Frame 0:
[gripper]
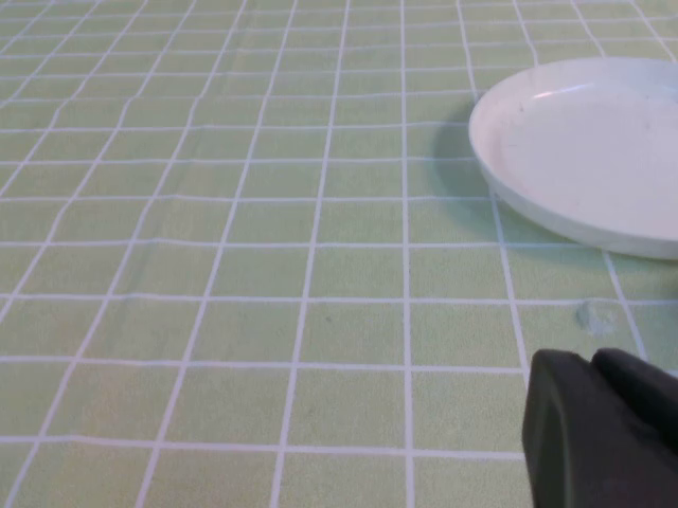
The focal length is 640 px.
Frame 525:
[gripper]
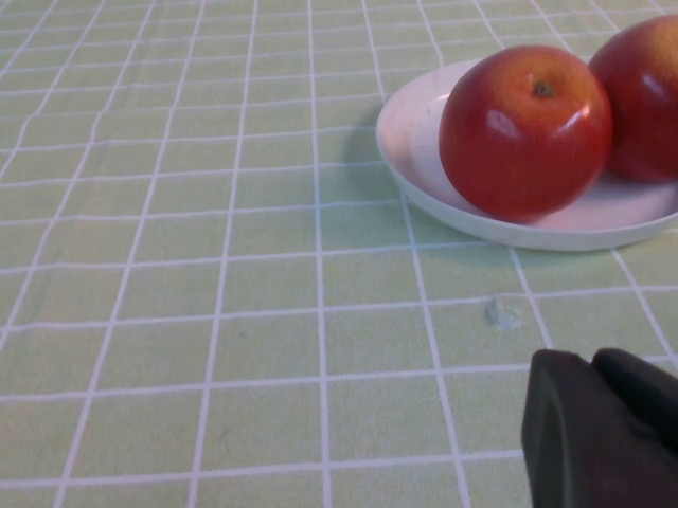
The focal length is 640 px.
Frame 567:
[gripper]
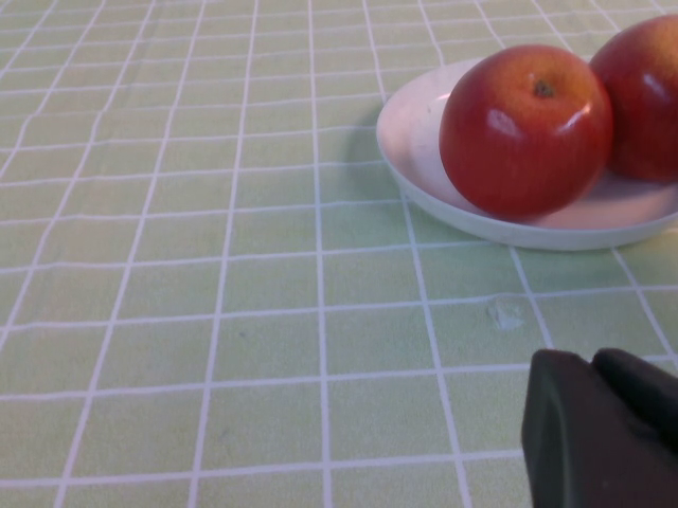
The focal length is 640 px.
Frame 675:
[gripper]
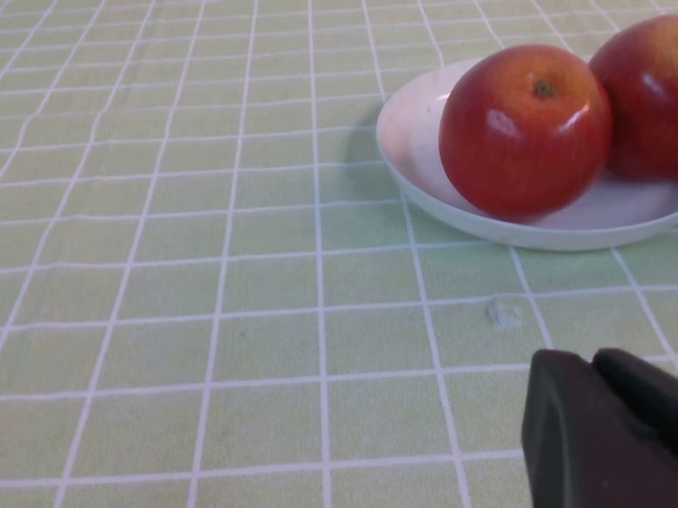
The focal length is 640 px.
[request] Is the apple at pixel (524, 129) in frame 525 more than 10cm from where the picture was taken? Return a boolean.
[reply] True
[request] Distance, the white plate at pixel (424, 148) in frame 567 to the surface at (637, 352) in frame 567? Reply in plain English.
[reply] approx 17.6cm
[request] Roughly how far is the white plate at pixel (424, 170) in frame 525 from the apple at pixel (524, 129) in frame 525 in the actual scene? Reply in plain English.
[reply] It's about 9.7cm.
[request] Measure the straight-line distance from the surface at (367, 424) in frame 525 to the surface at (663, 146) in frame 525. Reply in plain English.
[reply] About 20.0cm.
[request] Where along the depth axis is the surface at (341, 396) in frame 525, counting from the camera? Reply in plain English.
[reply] Roughly 25.9cm from the viewpoint.
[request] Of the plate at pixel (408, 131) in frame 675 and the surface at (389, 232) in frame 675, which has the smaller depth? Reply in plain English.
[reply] the surface at (389, 232) in frame 675
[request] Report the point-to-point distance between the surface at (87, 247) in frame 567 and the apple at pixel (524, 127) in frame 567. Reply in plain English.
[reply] I get 22.6cm.
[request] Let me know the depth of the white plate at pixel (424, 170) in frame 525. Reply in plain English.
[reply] About 37.1cm from the camera.
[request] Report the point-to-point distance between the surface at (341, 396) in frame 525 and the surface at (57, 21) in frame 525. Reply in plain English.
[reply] approx 48.2cm
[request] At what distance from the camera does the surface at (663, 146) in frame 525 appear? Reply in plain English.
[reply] Depth: 31.2cm.
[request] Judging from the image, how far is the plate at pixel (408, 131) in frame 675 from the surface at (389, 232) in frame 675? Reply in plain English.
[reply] Close to 9.3cm.
